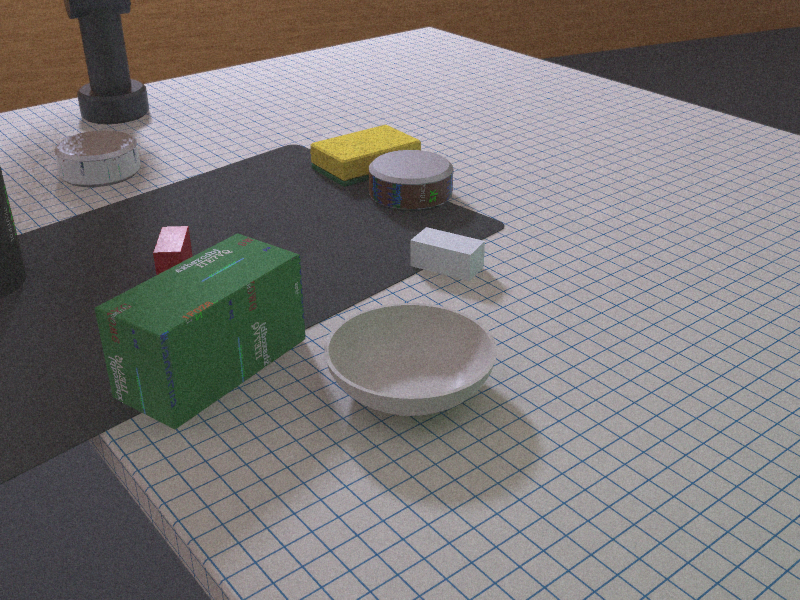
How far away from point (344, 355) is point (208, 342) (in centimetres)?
9.8

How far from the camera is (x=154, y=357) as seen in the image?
564 millimetres

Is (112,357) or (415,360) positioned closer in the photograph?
(112,357)

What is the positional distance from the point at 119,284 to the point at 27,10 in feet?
9.641

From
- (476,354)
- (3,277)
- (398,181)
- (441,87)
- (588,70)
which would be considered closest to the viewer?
(476,354)

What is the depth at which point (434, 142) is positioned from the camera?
1.049 m

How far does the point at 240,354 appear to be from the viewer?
621 mm

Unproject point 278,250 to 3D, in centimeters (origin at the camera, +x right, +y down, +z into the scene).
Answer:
(-8.8, -3.6, 64.9)

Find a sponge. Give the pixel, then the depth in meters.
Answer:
[357, 153], 0.936 meters

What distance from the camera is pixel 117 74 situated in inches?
43.11

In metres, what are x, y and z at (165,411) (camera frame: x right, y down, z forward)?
(-0.153, 0.073, 0.584)

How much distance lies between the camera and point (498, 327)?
698 millimetres

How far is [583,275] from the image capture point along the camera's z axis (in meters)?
0.770

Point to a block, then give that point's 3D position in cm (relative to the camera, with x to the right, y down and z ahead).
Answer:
[447, 253], at (4.0, -3.9, 75.8)

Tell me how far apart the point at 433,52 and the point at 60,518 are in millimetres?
1048

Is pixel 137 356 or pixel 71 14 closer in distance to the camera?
pixel 137 356

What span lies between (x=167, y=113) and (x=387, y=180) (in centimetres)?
41.4

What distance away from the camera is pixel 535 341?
0.681m

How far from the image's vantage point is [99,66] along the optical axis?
1.084 meters
